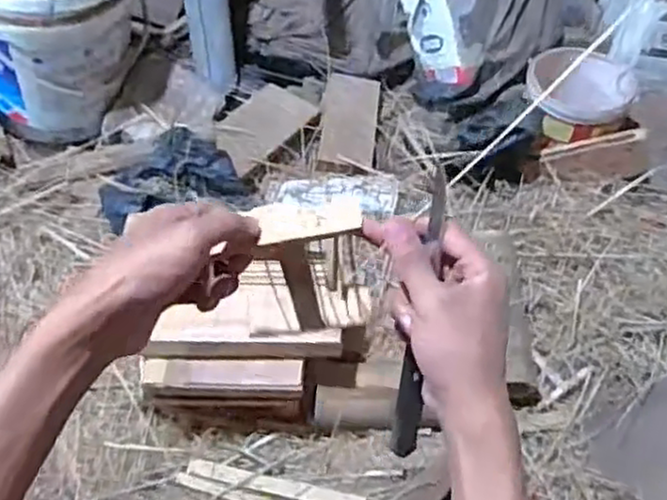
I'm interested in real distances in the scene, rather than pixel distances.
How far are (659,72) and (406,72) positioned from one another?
473 millimetres

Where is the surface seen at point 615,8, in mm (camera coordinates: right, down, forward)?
(539, -461, 1363)

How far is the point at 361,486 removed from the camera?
91.6cm

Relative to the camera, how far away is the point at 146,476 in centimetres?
93.7

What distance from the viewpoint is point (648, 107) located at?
52.41 inches

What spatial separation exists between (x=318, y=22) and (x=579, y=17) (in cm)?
52.3

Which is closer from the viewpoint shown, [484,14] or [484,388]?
[484,388]

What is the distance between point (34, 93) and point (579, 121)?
88.2cm

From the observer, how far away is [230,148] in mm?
1210

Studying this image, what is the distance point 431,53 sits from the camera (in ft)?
4.335

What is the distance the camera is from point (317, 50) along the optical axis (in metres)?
1.366

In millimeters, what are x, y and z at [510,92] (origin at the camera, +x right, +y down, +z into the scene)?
(321, -286, 1301)

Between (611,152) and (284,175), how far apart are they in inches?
21.41

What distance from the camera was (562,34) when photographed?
141.2 centimetres

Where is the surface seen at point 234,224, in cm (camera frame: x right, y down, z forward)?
(-5.8, -1.5, 43.0)

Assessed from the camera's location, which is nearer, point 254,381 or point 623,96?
point 254,381

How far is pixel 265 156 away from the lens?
122.3cm

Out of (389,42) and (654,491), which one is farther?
(389,42)

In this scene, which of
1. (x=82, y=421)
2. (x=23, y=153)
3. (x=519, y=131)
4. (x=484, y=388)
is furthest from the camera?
(x=23, y=153)

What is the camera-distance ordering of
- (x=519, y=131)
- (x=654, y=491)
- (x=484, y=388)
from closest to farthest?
(x=484, y=388) → (x=654, y=491) → (x=519, y=131)

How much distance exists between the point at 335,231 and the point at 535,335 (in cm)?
65.7

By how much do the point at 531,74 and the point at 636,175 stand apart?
0.241 metres

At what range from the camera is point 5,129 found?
1227mm
